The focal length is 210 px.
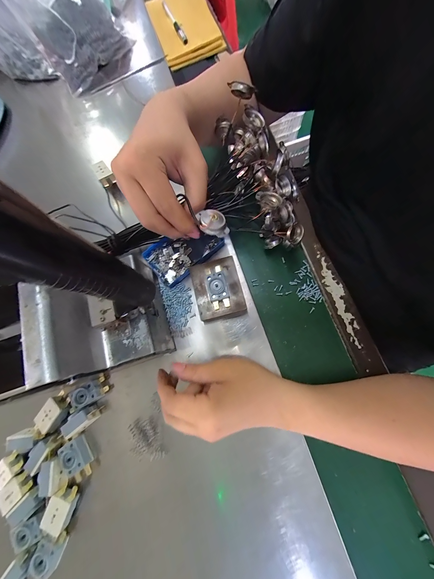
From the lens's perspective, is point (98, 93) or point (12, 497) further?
point (98, 93)

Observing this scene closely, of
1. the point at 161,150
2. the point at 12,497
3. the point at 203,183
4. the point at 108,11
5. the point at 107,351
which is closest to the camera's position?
the point at 161,150

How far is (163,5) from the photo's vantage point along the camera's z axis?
20.08 inches

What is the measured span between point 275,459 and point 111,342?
0.247 metres

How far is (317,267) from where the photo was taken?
0.326 metres

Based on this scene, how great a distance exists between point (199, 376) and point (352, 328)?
230mm

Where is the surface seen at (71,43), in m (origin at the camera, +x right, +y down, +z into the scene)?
(-0.296, -0.498, 0.423)

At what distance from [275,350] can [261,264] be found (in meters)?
0.134

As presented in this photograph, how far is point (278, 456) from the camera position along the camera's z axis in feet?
0.864

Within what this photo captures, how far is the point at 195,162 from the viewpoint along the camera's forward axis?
194mm

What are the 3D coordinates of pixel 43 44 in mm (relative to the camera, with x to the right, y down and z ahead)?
(-344, -486, 414)

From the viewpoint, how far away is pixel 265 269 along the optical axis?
333 millimetres

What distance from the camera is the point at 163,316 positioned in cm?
30.8

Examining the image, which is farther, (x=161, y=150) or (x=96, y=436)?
(x=96, y=436)

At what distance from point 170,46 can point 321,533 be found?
1008 millimetres

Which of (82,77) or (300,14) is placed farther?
(82,77)

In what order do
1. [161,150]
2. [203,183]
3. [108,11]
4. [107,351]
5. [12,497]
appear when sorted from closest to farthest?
[161,150] < [203,183] < [107,351] < [12,497] < [108,11]

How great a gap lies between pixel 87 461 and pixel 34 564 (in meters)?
0.118

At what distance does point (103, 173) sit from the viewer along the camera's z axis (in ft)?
1.154

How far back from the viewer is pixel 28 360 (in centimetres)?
16.9

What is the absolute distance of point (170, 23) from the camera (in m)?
0.538

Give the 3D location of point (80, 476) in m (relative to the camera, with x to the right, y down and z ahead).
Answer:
(-0.179, 0.246, 0.274)

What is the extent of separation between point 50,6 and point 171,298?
609mm
